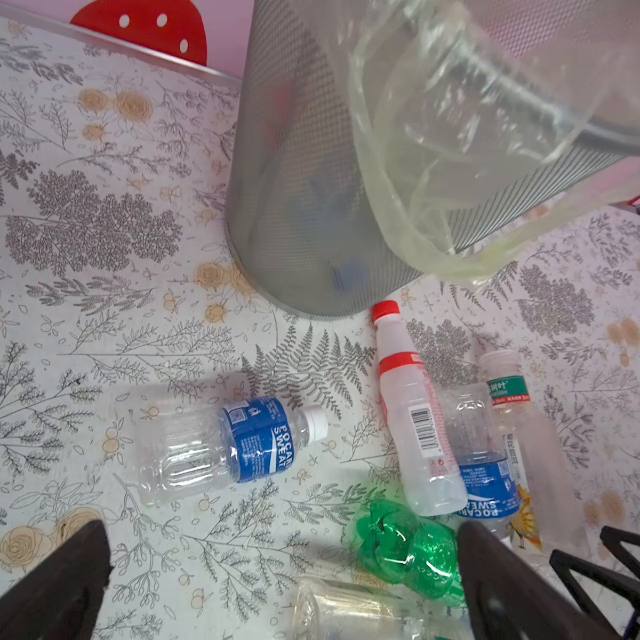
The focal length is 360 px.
If I drag the green bottle near column 405, row 545 straight toward the blue-labelled bottle near column 202, row 449, which way does it move in the image, left or right?
=> left
In a photo editor, should I drag the blue-labelled bottle near column 202, row 449 left or right to bring it horizontally closer to the green bottle near column 405, row 545?
=> right
